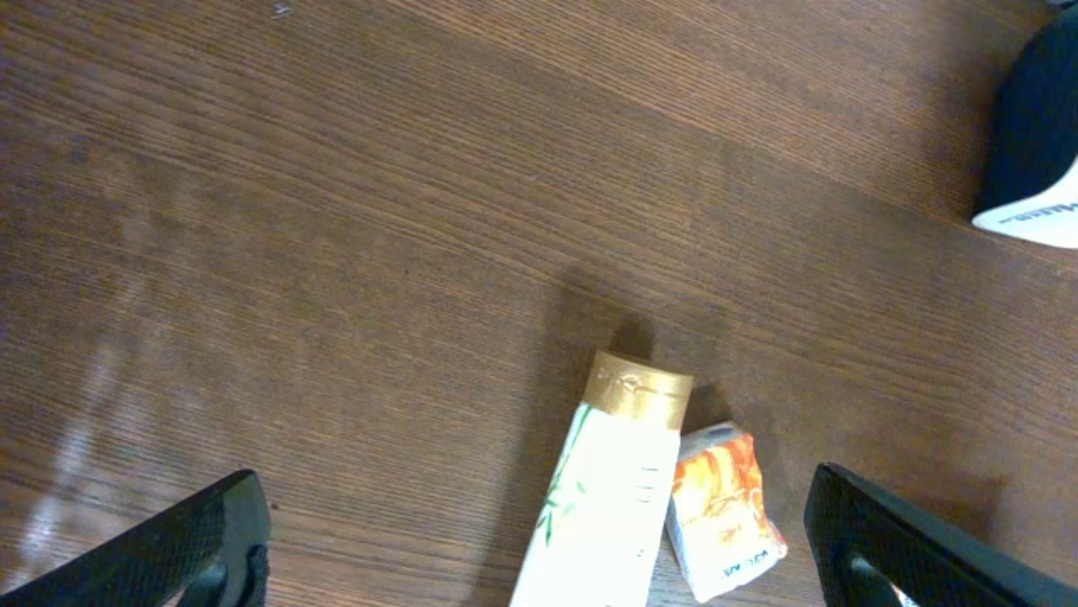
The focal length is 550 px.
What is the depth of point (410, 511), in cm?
27.1
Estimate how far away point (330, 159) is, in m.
0.259
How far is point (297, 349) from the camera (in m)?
0.260
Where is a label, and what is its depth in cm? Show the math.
Location: (593, 548)
Opposite edges: (544, 503), (660, 538)
Span in pixels = sqrt((660 - 544)^2 + (538 - 503)^2) = 121 px
True span: about 5.6 cm
Depth = focal length * true span / span in pixels = 550 * 5.6 / 121 = 25.5 cm
